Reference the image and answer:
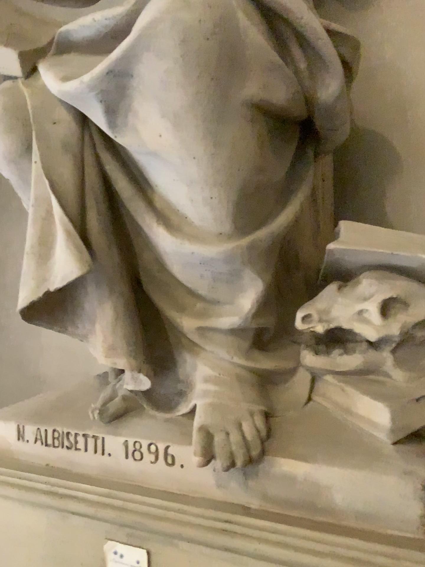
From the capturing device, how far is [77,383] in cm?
171

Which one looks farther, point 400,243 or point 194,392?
point 194,392

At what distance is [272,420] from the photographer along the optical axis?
50.2 inches

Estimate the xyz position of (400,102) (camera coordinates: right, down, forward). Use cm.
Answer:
(76, -73, 191)

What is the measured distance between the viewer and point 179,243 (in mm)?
1190

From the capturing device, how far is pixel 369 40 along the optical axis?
203cm

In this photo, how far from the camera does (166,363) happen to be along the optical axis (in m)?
1.46

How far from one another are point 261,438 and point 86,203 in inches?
30.1

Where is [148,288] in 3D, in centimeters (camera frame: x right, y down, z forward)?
(-19, 2, 139)

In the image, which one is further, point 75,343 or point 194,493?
point 75,343

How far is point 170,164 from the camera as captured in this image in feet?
3.69

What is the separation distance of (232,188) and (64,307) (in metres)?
0.62

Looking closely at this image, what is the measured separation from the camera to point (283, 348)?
4.68 ft

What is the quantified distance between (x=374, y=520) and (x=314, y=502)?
13cm

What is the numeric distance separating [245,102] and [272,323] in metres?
0.62

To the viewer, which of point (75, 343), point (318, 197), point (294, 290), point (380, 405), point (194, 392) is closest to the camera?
point (380, 405)

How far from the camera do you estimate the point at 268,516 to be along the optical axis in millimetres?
1124

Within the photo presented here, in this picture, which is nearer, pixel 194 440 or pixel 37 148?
pixel 194 440

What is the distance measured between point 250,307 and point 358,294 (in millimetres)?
285

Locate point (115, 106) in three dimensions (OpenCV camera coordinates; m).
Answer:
(-0.23, -0.41, 1.11)

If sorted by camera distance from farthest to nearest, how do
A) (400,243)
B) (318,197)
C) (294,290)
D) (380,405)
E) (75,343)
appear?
1. (75,343)
2. (318,197)
3. (294,290)
4. (400,243)
5. (380,405)

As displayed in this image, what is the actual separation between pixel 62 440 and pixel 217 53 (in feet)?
3.93

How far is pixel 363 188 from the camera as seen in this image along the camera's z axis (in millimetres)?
2020
